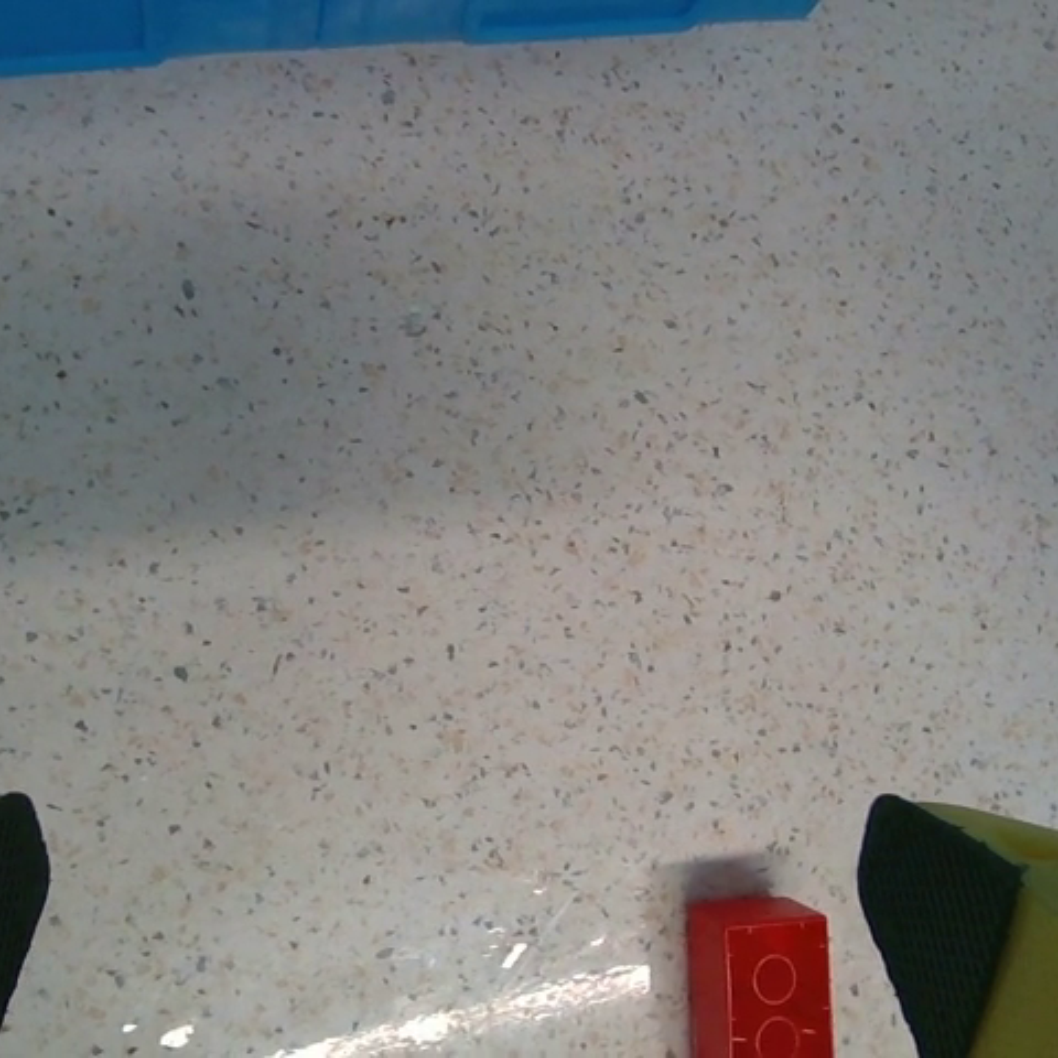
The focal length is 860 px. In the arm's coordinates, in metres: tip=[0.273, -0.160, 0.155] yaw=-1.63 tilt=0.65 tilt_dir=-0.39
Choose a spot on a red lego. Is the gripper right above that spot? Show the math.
Red lego: pixel (757, 948)
Going straight down, the gripper lands at: (326, 724)
Error right in the picture ≈ 0.115 m
Error up in the picture ≈ -0.060 m
Picture right, in the arm's axes = (cos(yaw), sin(yaw)) = (cos(-1.63), sin(-1.63)) = (-0.059, -0.998)
Picture up, in the arm's axes = (-sin(yaw), cos(yaw)) = (0.998, -0.059)
Move = error right * picture right + error up * picture up = 0.115 * (-0.059, -0.998) + (-0.060) * (0.998, -0.059) = (-0.067, -0.111) m
Goal = tip + move = (0.273, -0.160) + (-0.067, -0.111) = (0.206, -0.271) m
Distance to move = sqrt((-0.067)^2 + (-0.111)^2) = 0.130 m
Lined up (within 0.02 m)? 0.130 >= 0.02, so no
